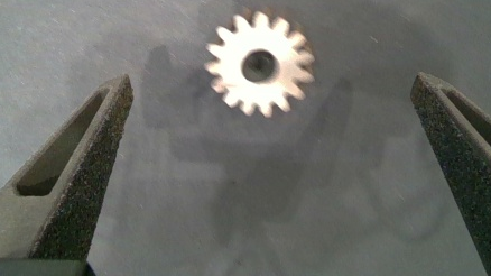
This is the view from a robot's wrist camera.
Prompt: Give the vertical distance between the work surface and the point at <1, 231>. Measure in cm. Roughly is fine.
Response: 12 cm.

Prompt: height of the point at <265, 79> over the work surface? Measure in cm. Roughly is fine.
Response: 2 cm.

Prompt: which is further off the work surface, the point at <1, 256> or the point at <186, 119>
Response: The point at <1, 256>.

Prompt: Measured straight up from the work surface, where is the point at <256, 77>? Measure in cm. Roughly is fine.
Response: 2 cm.

